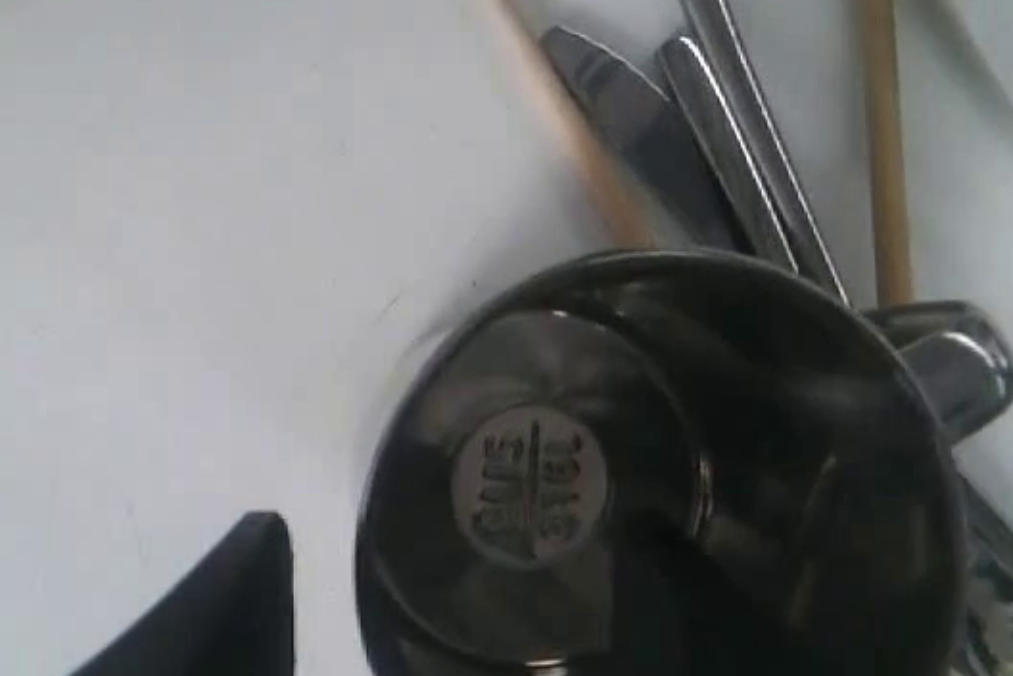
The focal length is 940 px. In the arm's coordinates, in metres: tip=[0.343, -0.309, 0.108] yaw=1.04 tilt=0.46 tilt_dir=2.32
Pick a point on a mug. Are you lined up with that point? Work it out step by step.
Mug: at (530, 484)
Where the gripper would land: (398, 512)
Gap right in the image ~ 0.028 m
Gap up in the image ~ 0.005 m
Image right, in the arm's axes = (cos(yaw), sin(yaw)) = (cos(1.04), sin(1.04)) = (0.506, 0.862)
Image up, in the arm's axes = (-sin(yaw), cos(yaw)) = (-0.862, 0.506)
Move = gap right * image right + gap up * image up = 0.028 * (0.506, 0.862) + 0.005 * (-0.862, 0.506) = (0.010, 0.027) m
Goal = tip + move = (0.343, -0.309) + (0.010, 0.027) = (0.353, -0.282) m
Distance to move = sqrt(0.010**2 + 0.027**2) = 0.029 m
Lined up (within 0.02 m)? 0.029 >= 0.02, so no
